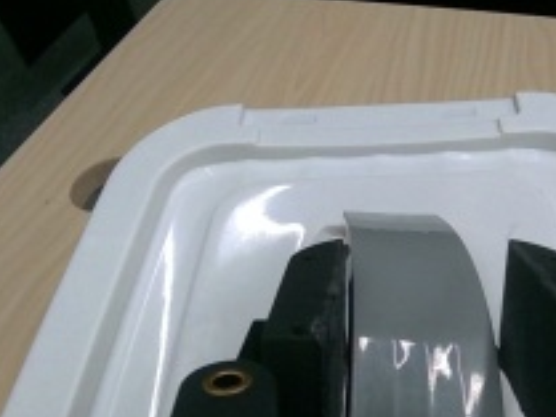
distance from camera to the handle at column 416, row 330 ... 81 mm
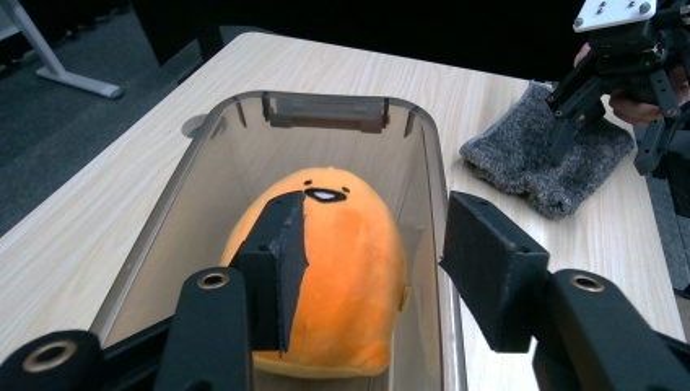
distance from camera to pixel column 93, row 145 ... 1415 mm
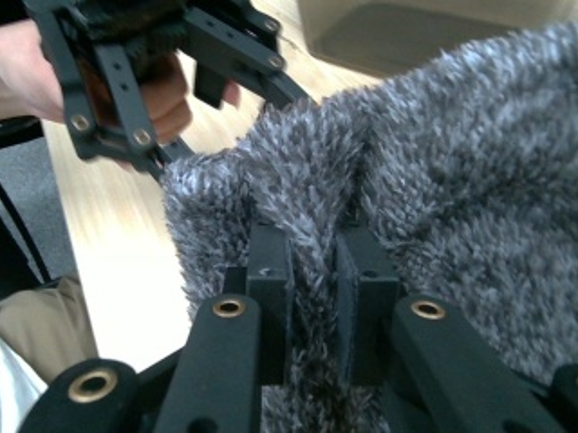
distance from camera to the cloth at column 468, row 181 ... 93 mm
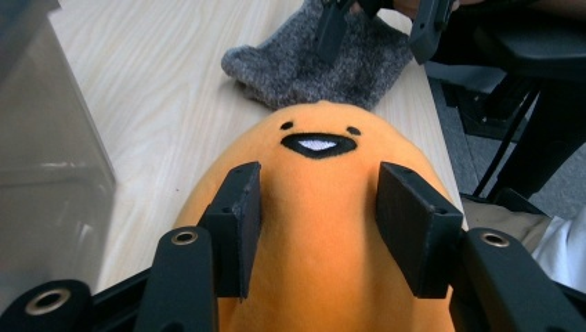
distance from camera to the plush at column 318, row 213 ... 80 mm
